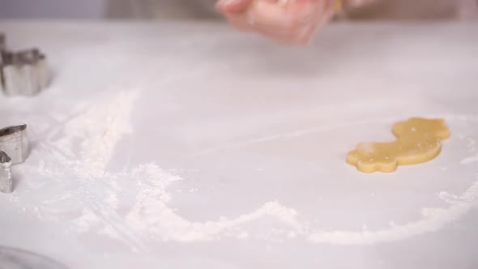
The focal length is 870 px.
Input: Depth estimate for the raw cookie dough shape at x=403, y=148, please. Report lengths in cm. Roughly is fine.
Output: ~72 centimetres
